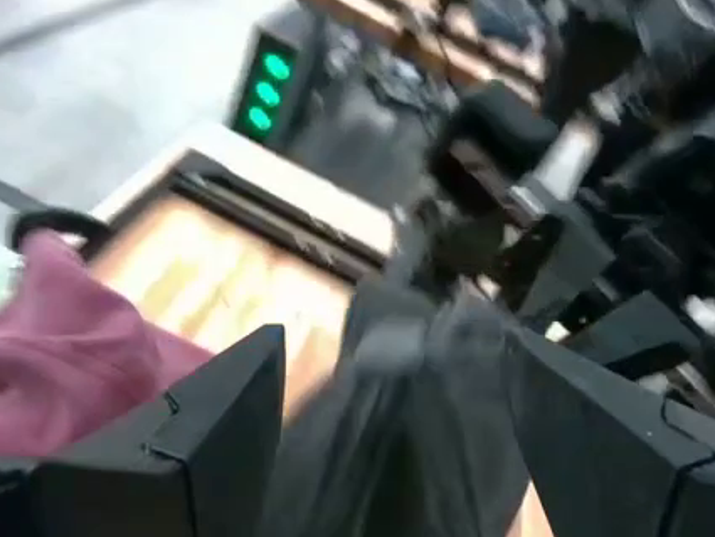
measured depth of point (175, 315): 59.4 cm.
camera distance point (382, 93) minus point (211, 234): 194.5 cm.
measured depth of point (623, 522): 6.9 cm.
point (310, 115) depth (from camera): 253.2 cm.
